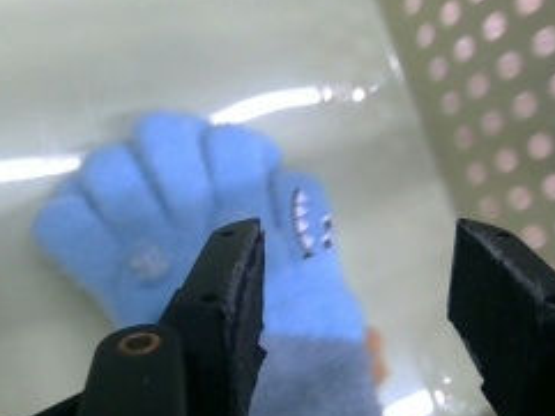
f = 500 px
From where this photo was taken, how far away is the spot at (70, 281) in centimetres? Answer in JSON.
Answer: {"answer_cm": 16.3}
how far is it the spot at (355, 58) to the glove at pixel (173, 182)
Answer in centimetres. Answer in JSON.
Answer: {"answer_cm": 10.3}
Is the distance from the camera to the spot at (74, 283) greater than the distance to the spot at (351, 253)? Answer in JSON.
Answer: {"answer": false}
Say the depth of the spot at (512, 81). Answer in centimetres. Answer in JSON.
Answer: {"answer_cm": 17.2}
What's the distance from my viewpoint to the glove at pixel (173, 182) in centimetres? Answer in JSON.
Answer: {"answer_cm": 16.2}
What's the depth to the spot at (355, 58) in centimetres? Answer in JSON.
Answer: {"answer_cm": 21.6}
